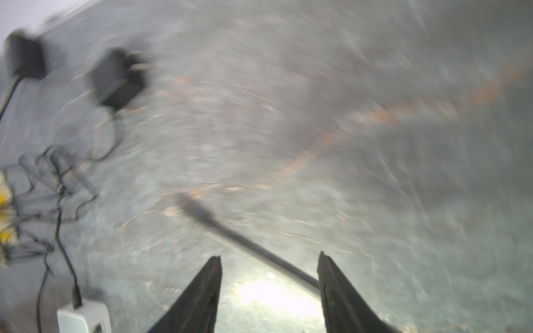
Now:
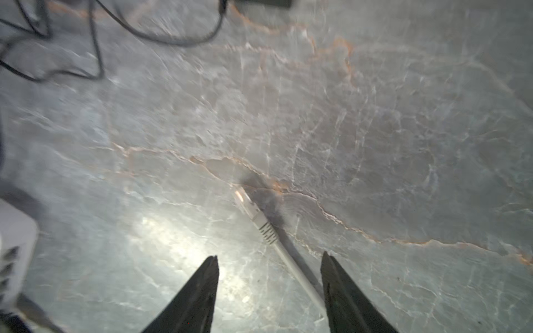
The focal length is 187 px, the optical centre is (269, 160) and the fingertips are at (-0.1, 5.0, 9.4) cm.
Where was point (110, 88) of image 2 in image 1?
[102, 199]
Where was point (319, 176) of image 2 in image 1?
[211, 167]
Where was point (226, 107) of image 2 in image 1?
[149, 165]
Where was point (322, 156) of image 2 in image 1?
[205, 153]
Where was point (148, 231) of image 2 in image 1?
[151, 273]
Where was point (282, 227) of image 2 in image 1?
[210, 217]
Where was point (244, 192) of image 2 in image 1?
[181, 210]
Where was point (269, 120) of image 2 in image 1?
[170, 155]
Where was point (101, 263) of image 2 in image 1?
[140, 311]
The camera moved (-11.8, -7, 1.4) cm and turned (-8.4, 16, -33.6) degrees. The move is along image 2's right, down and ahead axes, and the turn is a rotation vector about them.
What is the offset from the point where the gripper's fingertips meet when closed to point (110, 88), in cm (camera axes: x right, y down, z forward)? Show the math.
Same point in image 1: (102, 199)
Lens distortion: small
Corrected for the turn = (102, 199) rotated by (8.4, -16, 33.6) degrees = (-12, 23)
Parallax in x = -12 − 110 = -122 px
Pixels from centre = -12 − 269 = -281 px
Depth = (focal length × move right − pixels from centre × move ahead) / parallax = (187 × (-11.8) − (-281) × 1.4) / (-122) = (-2206.6 − (-393.4)) / (-122) = -1813.2 / (-122) = 14.9 cm
Right of the camera ≈ -12.7 cm
Down from the camera ≈ -5.3 cm
From the fingertips = (right, down, depth) − fingertips = (-12.7, -5.3, 14.9) − (-0.1, 5.0, 9.4) = (-12.6, -10.3, 5.5) cm
If I closed now, would that point be between the fingertips? no
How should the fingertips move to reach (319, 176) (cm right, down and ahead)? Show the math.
Same point in image 1: (211, 167)
Lens distortion: small
Corrected for the turn = (211, 167) rotated by (8.4, -16, 33.6) degrees = (163, 85)
Parallax in x = 163 − 319 = -156 px
Pixels from centre = 163 − 269 = -106 px
Depth = (focal length × move right − pixels from centre × move ahead) / parallax = (187 × (-11.8) − (-106) × 1.4) / (-156) = (-2206.6 − (-148.4)) / (-156) = -2058.2 / (-156) = 13.2 cm
Right of the camera = (x − centre x) × depth / focal length = (319 − 269) × 13.2 / 187 = 3.5 cm
Down from the camera = (y − centre y) × depth / focal length = (176 − 160) × 13.2 / 187 = 1.1 cm
From the fingertips = (right, down, depth) − fingertips = (3.5, 1.1, 13.2) − (-0.1, 5.0, 9.4) = (3.6, -3.9, 3.8) cm
If I closed now, would that point be between the fingertips? no
